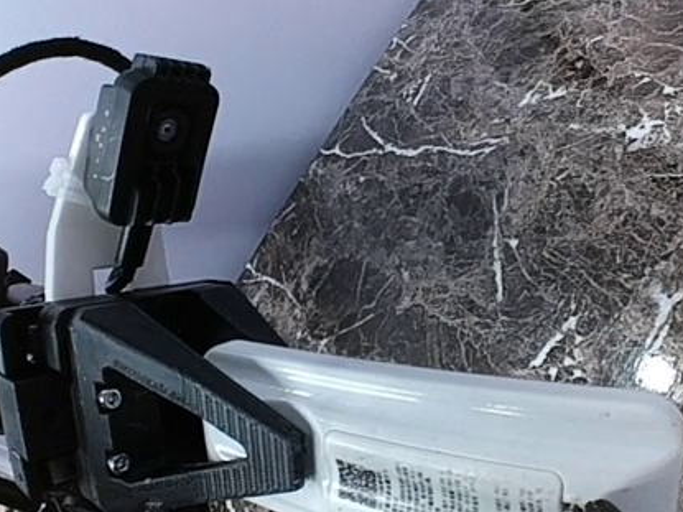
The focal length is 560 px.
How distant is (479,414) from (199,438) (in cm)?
10.0

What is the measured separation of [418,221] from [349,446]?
33.9 centimetres

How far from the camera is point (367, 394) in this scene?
124 mm

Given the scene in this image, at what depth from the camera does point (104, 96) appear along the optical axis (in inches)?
6.44

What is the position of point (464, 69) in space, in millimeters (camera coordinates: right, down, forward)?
(114, -173, 498)

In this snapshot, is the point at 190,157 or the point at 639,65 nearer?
the point at 190,157

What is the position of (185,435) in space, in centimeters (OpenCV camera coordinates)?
(-5.0, 5.6, 16.8)

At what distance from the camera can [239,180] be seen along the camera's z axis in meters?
0.68

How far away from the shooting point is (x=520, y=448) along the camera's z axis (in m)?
0.10

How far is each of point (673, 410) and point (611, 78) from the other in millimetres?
325

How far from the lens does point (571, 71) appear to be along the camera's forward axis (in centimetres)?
38.4

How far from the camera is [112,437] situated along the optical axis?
15.4 cm

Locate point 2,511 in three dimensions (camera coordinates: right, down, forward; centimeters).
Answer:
(-86.0, 63.8, 114.9)

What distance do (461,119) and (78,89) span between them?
415 mm

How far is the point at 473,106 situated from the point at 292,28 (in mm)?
290

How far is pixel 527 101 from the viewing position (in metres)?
0.41

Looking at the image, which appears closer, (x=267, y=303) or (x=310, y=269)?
(x=310, y=269)

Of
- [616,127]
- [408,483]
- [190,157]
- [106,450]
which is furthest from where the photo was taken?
[616,127]

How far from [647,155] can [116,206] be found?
29.3 cm

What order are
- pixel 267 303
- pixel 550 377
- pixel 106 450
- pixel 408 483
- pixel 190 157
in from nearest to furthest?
pixel 408 483, pixel 106 450, pixel 190 157, pixel 550 377, pixel 267 303

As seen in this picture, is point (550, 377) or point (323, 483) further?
point (550, 377)

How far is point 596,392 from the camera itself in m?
0.10

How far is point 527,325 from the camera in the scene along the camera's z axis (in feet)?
1.06
